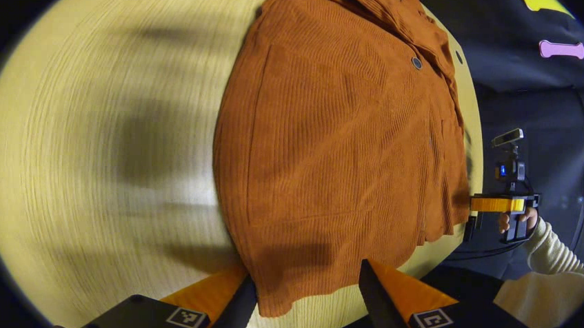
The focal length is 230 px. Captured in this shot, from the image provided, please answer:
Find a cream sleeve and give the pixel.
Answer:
(554,255)

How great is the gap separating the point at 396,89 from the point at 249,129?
0.575 ft

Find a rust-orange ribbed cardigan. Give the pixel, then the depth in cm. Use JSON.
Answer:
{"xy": [338, 144], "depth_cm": 16.3}

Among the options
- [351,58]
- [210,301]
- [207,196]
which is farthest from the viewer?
[351,58]

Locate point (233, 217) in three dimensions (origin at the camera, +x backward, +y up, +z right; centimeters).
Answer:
(-12.6, -3.6, -3.6)

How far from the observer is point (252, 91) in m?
0.129

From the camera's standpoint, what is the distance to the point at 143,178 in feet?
0.346

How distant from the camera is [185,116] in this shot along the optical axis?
120 mm

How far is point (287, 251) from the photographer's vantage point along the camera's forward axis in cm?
14.3

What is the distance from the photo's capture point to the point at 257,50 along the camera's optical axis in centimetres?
13.0

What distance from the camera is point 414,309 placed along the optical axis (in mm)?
63

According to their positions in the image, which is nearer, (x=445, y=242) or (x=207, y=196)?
(x=207, y=196)

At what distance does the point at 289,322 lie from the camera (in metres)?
0.153

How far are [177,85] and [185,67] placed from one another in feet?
0.050

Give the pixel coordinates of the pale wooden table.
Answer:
(103, 130)

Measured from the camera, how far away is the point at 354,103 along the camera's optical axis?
0.169 metres

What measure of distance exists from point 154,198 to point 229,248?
60 millimetres

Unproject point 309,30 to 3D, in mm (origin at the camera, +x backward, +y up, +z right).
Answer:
(-149, 124, 11)

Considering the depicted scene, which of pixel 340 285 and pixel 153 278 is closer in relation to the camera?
pixel 153 278
